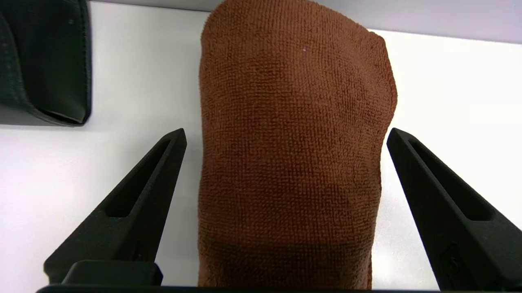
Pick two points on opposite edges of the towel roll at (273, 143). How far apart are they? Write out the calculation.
Real size ≈ 6.9 cm
Edges: (203, 143), (381, 145)
Size in the image = √((381 − 203)² + (145 − 143)²) = 178 px
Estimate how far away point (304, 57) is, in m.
0.09
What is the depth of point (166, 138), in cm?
10.8
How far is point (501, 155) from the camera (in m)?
0.16
